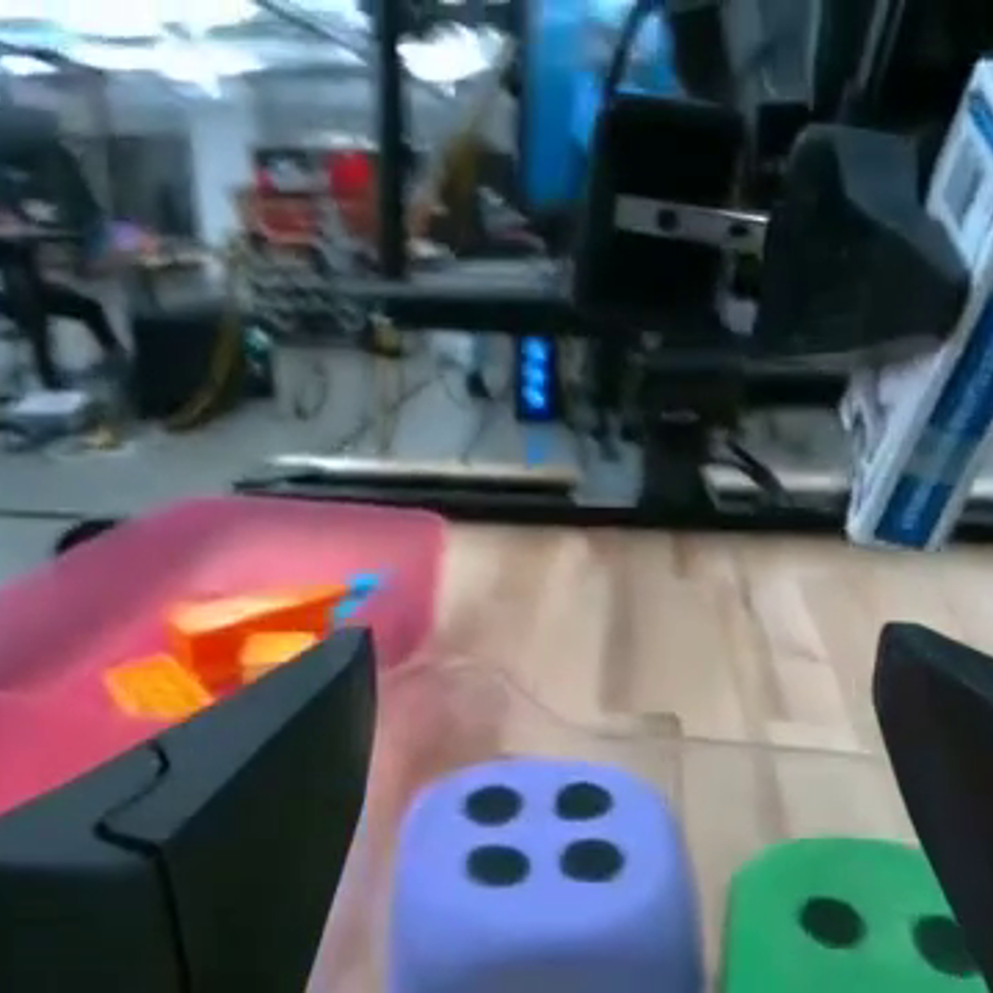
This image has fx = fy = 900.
Find the gripper displacement, left-right and up-down in the camera view, that aligns it with the purple die @ <539, 861>.
0.5 inches to the left; 4.7 inches down.
Please tell me the depth of the purple die @ <539, 861> as seen from the camera.
9.6 inches.
